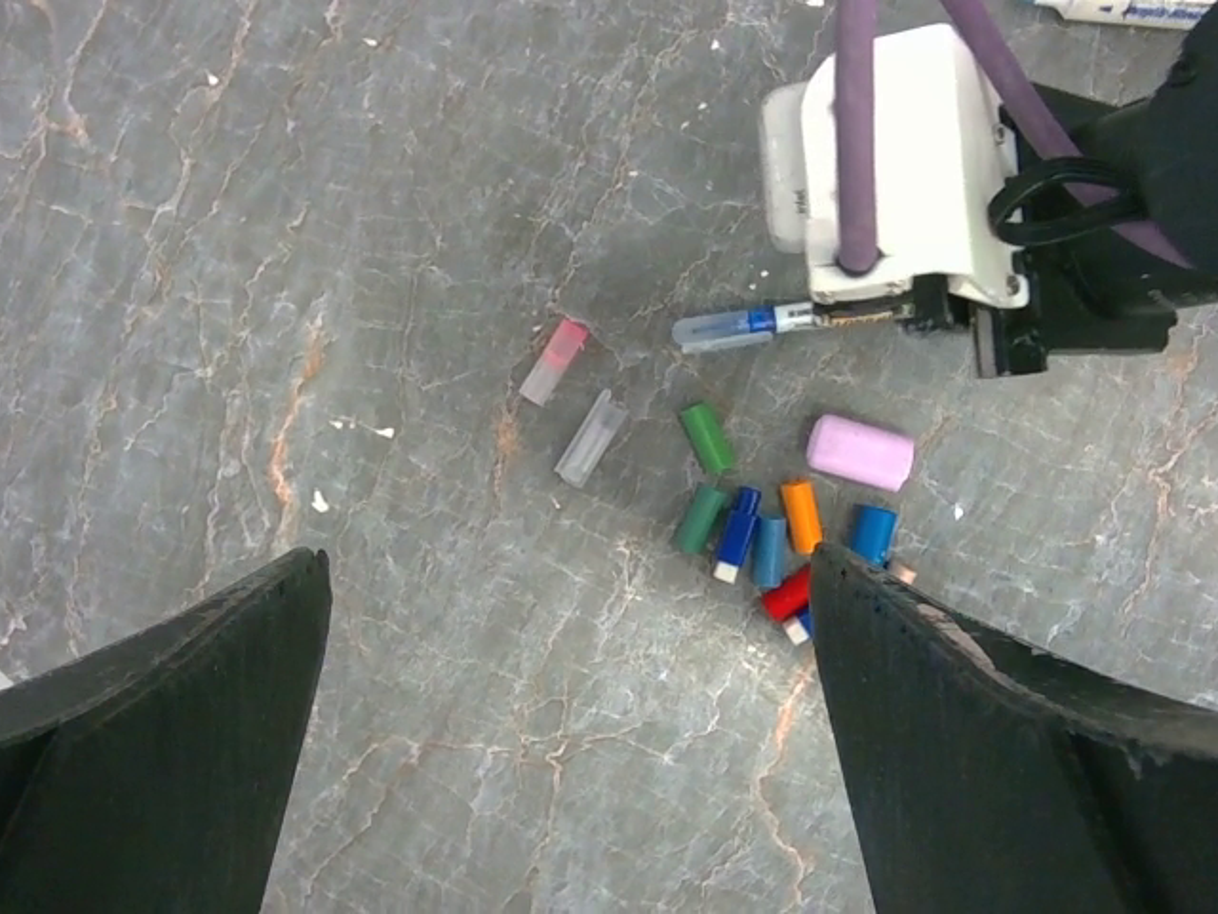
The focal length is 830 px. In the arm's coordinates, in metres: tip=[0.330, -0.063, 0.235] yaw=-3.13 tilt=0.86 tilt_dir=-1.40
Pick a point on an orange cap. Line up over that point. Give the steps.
Orange cap: at (796, 490)
Where the gripper would land: (657, 482)
Offset right in the image ≈ 0.060 m
Offset up in the image ≈ -0.003 m
Image right, in the arm's axes = (cos(yaw), sin(yaw)) = (cos(-3.13), sin(-3.13)) = (-1.000, -0.012)
Image up, in the arm's axes = (-sin(yaw), cos(yaw)) = (0.012, -1.000)
Move = offset right × image right + offset up × image up = 0.060 × (-1.000, -0.012) + (-0.003) × (0.012, -1.000) = (-0.060, 0.002) m
Target = tip + move = (0.330, -0.063) + (-0.060, 0.002) = (0.270, -0.061) m
Length of the move = √((-0.060)² + 0.002²) = 0.060 m
Lined up before the move (within 0.02 m)? 0.060 ≥ 0.02, so no
